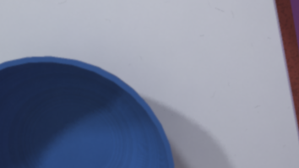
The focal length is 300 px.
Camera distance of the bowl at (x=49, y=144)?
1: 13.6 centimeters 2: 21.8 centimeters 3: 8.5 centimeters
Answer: 2
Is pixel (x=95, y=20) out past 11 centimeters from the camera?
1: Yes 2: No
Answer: 1
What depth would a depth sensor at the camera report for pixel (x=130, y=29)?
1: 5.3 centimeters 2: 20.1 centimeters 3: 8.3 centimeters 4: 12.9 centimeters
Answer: 2
